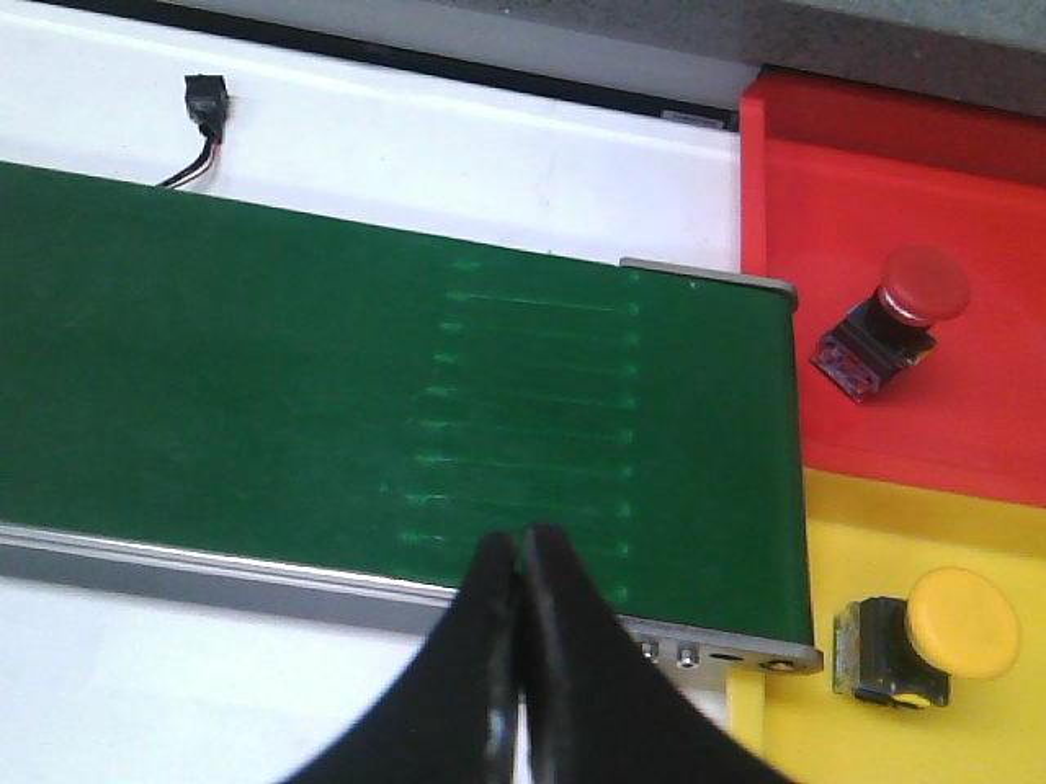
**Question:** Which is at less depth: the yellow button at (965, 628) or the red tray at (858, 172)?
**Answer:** The yellow button.

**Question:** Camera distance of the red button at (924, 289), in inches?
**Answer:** 13.7 inches.

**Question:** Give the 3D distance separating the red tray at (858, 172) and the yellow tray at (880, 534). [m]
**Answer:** 0.232 metres.

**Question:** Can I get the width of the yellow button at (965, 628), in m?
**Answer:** 0.037 metres.

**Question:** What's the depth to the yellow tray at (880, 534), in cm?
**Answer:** 36.8 centimetres.

